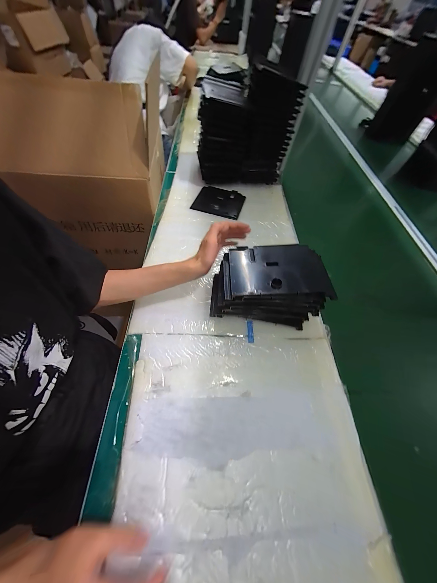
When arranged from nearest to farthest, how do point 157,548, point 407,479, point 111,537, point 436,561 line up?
1. point 111,537
2. point 157,548
3. point 436,561
4. point 407,479

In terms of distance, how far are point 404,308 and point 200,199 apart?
697mm

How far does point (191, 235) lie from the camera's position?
58.6 centimetres

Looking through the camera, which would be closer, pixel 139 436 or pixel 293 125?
pixel 139 436

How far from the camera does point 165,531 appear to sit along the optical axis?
277mm

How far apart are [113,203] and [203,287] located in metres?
0.391

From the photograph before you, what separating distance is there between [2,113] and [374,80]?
253.5 centimetres

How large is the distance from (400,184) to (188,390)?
1.252m

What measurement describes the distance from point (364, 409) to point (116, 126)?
1038 mm

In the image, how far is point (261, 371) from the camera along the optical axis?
0.398 metres

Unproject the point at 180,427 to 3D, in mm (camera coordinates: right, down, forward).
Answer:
(-64, 229, 342)

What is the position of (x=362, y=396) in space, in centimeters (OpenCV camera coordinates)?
(43.6, 31.9, 61.6)

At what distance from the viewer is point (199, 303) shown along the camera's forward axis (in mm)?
470

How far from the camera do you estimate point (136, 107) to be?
18.63 inches

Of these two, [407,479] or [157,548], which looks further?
[407,479]

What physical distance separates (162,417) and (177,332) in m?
0.153

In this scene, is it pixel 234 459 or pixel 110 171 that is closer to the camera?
pixel 234 459

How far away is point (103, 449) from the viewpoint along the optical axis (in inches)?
12.95

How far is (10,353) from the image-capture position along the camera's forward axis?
0.771 feet

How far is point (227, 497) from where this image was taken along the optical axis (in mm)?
299

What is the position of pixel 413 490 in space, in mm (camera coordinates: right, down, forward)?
(459, 468, 478)

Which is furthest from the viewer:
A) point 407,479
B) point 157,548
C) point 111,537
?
point 407,479

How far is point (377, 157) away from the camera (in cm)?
115.2
